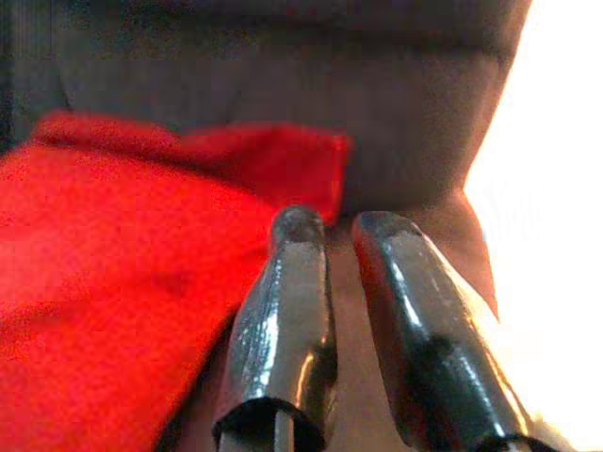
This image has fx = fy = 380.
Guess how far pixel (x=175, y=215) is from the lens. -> About 33.0 centimetres.
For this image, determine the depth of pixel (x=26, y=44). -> About 52.4 centimetres.
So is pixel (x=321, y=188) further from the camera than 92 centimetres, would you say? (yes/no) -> No.
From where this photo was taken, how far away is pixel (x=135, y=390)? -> About 24.7 centimetres.
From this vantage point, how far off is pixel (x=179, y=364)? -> About 27.4 centimetres.
